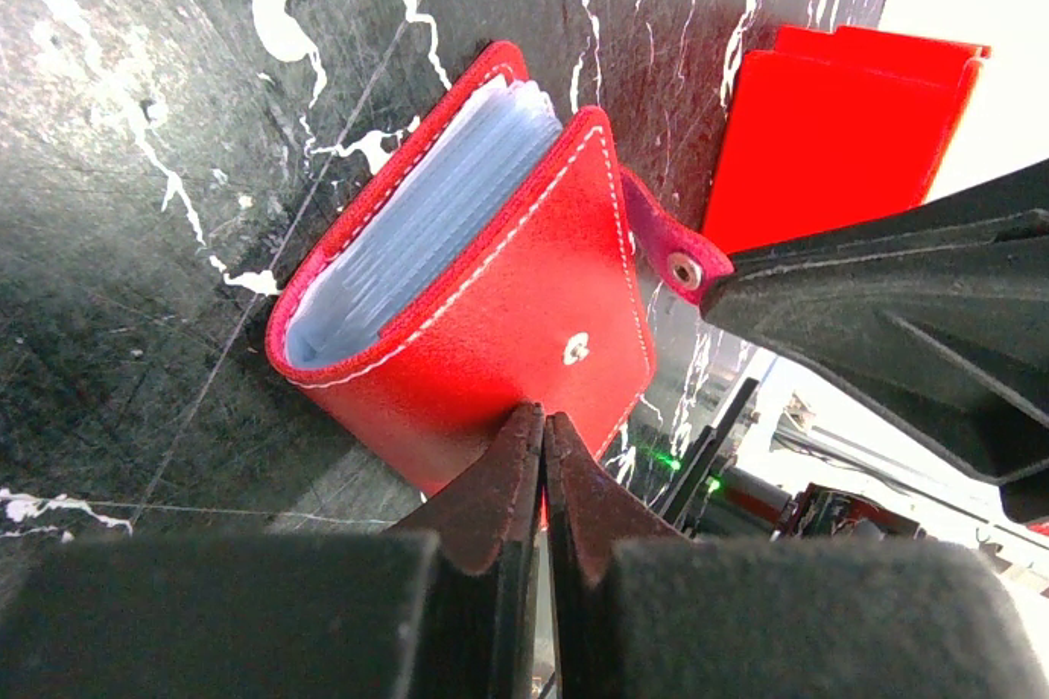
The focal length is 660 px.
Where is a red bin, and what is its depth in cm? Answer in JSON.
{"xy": [849, 129], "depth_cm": 23.5}
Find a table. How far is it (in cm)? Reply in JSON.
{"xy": [84, 196], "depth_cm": 8.0}
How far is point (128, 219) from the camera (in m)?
0.085
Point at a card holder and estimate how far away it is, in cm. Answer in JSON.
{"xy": [482, 297], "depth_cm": 11.1}
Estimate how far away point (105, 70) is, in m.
0.077
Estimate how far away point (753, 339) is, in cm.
15.2
